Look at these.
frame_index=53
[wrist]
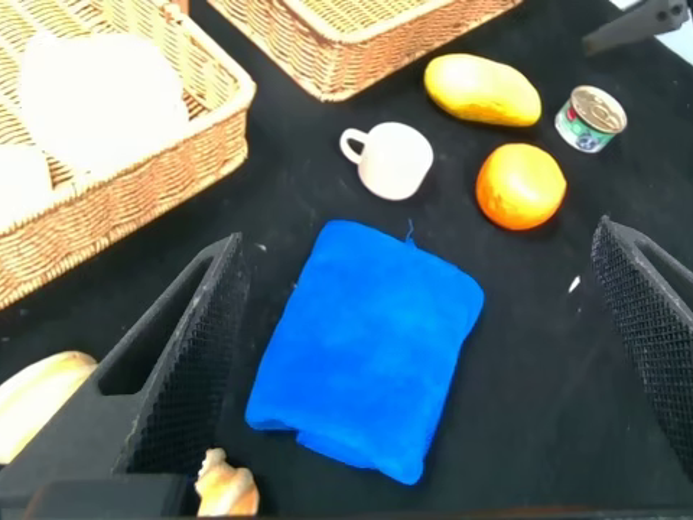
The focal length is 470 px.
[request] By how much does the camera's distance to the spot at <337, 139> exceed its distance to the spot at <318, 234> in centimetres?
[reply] about 5.5 centimeters
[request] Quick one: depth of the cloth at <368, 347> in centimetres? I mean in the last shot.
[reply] about 28.7 centimeters
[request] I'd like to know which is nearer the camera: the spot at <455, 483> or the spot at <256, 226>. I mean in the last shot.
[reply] the spot at <455, 483>
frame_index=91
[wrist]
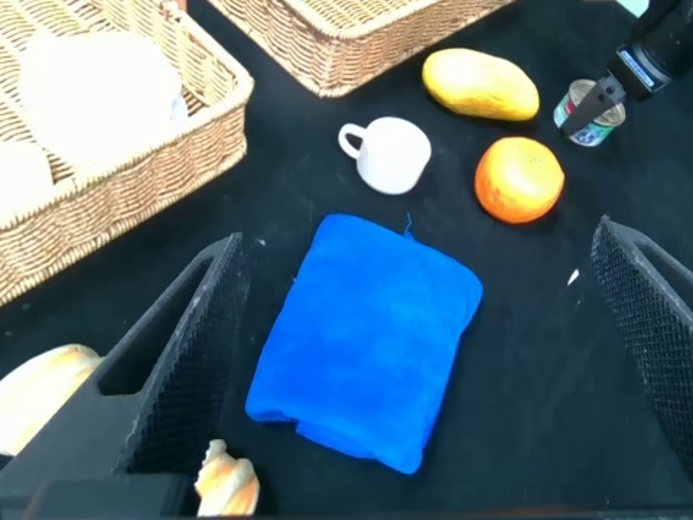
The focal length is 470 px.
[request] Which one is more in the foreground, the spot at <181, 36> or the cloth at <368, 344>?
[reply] the cloth at <368, 344>
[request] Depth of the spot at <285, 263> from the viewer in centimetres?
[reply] about 34.0 centimeters
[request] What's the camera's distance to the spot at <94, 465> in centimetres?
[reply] about 6.5 centimeters
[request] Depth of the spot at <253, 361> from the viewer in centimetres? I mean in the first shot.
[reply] about 30.1 centimeters
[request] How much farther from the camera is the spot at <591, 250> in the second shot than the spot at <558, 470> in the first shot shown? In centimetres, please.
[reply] 10.7 centimeters
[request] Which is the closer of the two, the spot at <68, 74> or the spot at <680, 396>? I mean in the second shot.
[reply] the spot at <680, 396>
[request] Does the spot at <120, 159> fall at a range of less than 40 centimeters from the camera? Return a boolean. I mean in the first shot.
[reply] true
